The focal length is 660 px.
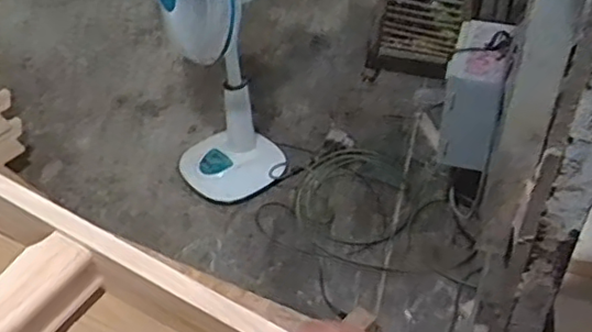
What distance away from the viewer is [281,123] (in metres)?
2.567

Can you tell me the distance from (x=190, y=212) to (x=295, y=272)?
16.49 inches

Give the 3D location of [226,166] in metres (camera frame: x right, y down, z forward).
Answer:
(-0.241, 0.002, 2.287)

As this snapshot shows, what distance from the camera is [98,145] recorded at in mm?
2408

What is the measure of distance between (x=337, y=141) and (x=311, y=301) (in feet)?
2.275

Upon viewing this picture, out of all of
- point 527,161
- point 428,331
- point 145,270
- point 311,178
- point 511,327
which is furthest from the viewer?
point 311,178

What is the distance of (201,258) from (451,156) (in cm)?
79.0

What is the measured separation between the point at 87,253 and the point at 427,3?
72.18 inches

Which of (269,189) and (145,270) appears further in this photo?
(269,189)

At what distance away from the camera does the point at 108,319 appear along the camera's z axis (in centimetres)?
94.3

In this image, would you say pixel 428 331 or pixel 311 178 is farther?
pixel 311 178

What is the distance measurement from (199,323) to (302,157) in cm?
154.6

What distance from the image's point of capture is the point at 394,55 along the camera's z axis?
2589 millimetres

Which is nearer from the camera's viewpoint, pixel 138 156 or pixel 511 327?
pixel 511 327

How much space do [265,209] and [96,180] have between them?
656 mm

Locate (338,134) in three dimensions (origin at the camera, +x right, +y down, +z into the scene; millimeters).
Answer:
(152, -112, 2374)

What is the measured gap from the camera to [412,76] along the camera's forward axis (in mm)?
2594

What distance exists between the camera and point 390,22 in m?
2.513

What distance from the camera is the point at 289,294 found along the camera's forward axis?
1954 millimetres

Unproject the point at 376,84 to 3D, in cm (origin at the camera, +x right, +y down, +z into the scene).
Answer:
(31.9, -32.4, 261.2)

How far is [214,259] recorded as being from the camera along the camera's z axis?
198.9 cm

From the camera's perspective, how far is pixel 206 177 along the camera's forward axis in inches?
90.00

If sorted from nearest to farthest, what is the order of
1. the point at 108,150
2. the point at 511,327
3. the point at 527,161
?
the point at 511,327 → the point at 527,161 → the point at 108,150
